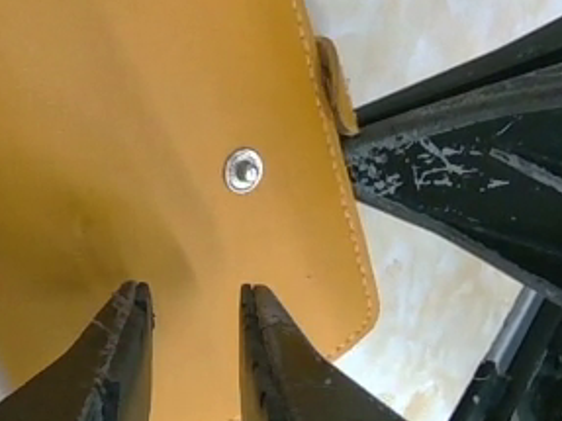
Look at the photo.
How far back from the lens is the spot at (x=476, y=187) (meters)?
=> Approximately 0.174 meters
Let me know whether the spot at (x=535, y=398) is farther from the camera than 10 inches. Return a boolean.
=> True
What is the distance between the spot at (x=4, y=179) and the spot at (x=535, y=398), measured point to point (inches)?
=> Approximately 10.7 inches
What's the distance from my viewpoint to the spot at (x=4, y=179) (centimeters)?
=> Approximately 13.4 centimeters
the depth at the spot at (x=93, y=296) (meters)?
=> Approximately 0.148 meters
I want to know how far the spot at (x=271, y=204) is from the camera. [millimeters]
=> Approximately 162 millimeters
